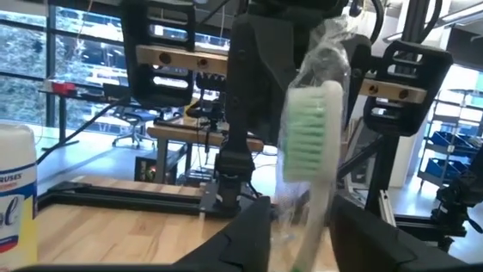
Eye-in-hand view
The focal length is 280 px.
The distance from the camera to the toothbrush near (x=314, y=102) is 91 mm.
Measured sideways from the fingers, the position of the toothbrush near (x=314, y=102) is 2 mm to the right.
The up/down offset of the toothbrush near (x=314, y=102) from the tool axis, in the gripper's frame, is 41 mm up.
